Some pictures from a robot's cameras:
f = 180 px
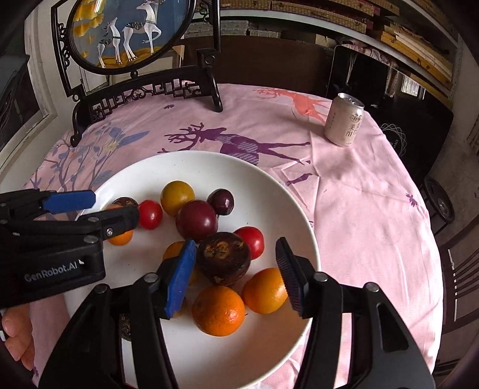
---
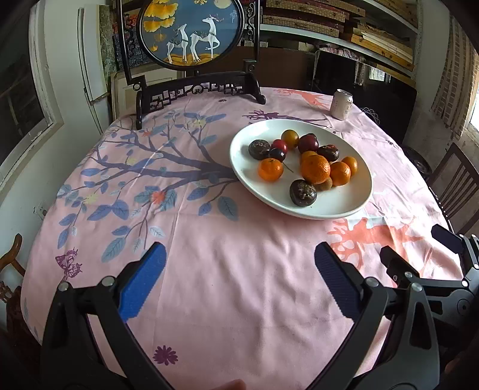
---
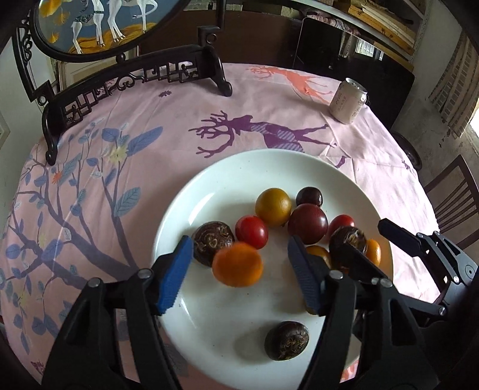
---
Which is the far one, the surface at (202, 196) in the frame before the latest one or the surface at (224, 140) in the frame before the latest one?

the surface at (224, 140) in the frame before the latest one

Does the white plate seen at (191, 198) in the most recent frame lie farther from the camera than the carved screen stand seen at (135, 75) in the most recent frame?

no

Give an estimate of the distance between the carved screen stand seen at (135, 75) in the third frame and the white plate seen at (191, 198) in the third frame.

28.7 cm or so.

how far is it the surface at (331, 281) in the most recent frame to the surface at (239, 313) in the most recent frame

roughly 10.6 cm

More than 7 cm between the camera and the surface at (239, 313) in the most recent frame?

yes

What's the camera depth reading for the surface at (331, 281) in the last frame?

It's roughly 6.9 cm from the lens.

